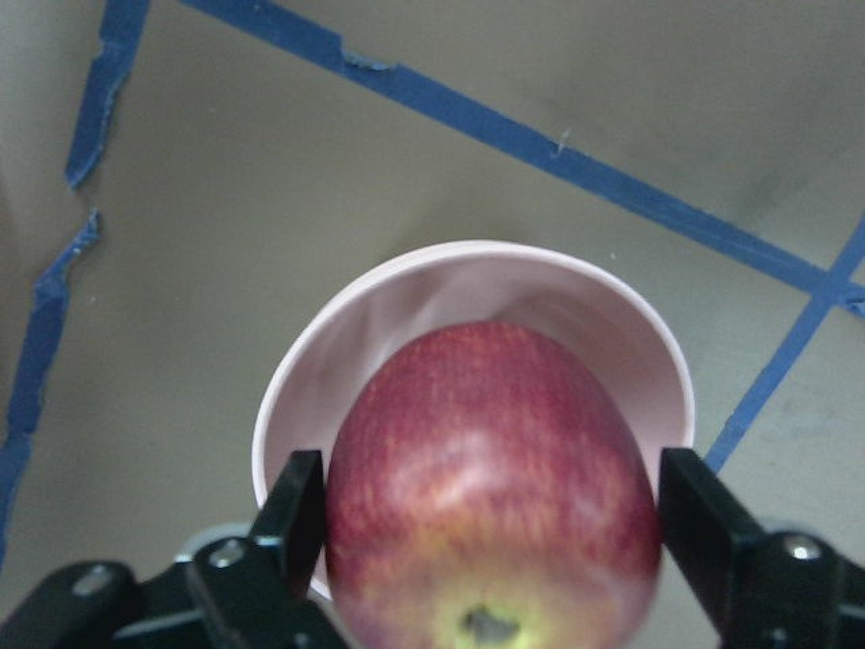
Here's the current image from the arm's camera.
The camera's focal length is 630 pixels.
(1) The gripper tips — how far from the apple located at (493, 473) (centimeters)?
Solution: The fingertips are 3.7 centimeters from the apple located at (493, 473).
